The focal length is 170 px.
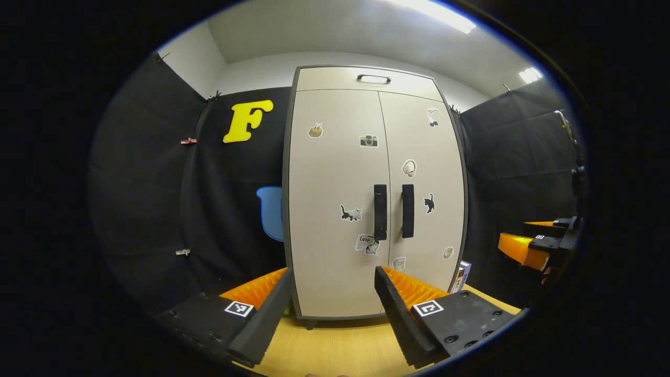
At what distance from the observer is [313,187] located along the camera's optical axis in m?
0.408

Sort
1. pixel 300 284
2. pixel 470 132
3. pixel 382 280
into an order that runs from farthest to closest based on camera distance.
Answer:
pixel 470 132
pixel 300 284
pixel 382 280

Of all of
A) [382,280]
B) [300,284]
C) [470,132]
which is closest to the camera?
[382,280]

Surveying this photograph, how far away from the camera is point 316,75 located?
1.422 ft

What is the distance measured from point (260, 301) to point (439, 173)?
0.496 m

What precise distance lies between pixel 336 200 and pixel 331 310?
39.8 centimetres

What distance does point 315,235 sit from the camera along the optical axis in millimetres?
404

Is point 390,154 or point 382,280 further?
point 390,154

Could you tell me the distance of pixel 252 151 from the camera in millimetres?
790

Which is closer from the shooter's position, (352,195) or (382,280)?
(382,280)

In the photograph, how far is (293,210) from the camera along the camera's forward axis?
1.324 feet

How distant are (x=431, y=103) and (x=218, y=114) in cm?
113.3

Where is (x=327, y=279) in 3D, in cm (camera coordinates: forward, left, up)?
(40.1, 1.7, -27.6)

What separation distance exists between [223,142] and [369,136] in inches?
32.28

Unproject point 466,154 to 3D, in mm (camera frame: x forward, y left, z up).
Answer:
(812, -860, 266)

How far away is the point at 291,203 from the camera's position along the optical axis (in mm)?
404

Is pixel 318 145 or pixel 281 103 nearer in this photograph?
pixel 318 145

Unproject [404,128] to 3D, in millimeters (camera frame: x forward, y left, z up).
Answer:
(419, -203, 203)

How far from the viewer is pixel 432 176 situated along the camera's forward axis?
40.6 centimetres

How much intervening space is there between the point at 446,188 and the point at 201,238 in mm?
1139

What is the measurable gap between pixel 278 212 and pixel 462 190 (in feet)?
2.562

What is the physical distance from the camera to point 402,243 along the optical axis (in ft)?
1.326

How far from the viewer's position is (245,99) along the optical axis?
799 mm
